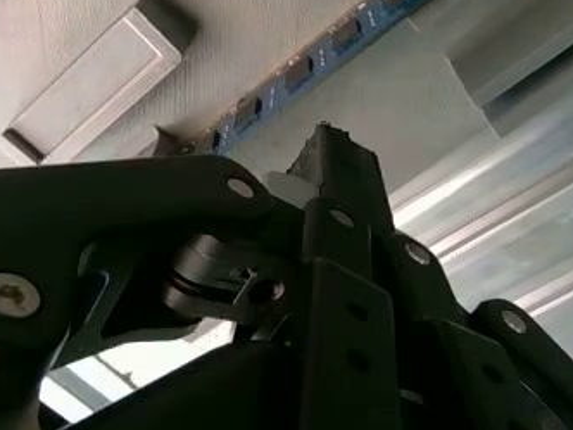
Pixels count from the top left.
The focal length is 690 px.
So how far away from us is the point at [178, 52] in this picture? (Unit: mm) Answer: 173 millimetres
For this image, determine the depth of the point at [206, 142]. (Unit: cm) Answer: 19.1 centimetres
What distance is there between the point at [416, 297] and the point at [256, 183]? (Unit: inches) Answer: 1.3 inches
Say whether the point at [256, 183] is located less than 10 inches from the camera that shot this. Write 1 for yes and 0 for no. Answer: 1
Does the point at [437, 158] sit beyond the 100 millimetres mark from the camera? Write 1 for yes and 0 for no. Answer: 1
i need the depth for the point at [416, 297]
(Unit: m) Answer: 0.111 metres
